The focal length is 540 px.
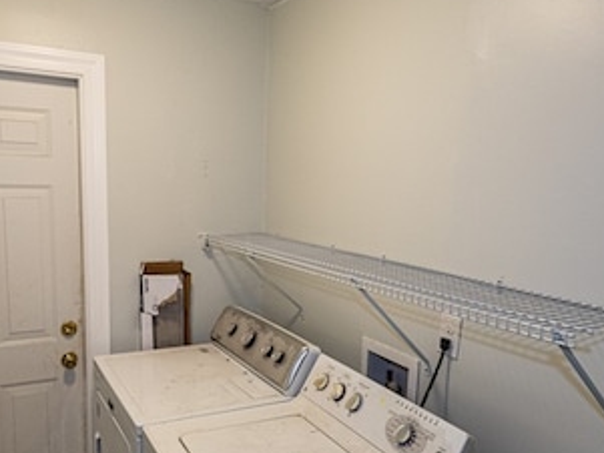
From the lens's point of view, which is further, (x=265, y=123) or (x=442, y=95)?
(x=265, y=123)

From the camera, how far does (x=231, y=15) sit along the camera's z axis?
2450 millimetres

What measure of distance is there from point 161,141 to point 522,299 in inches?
63.9

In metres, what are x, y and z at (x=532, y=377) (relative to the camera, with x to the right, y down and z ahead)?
(0.58, 0.39, 1.34)

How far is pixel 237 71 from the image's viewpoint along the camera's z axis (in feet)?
8.13

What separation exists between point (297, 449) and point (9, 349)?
4.63 ft

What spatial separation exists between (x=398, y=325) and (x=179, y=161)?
1.22 meters

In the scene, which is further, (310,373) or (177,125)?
(177,125)

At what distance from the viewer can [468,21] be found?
5.04 ft

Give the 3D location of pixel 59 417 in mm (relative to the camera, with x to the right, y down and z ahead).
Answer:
(-1066, 843, 2260)

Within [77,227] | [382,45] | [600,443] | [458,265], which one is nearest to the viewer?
[600,443]

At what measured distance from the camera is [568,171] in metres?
1.28

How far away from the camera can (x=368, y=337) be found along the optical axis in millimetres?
1866

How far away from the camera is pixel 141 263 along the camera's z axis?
7.62 ft

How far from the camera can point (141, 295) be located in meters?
2.31

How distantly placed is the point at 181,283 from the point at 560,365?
1.59m

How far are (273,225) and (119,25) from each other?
1.05m

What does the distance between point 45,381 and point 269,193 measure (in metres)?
1.29

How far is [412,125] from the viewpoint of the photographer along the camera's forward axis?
171 cm

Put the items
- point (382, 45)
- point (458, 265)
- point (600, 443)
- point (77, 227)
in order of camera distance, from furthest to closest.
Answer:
point (77, 227) > point (382, 45) > point (458, 265) > point (600, 443)

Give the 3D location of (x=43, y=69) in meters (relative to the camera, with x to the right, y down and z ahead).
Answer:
(-0.99, -0.59, 2.08)

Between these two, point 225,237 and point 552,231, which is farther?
point 225,237

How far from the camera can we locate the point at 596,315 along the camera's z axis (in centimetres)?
117
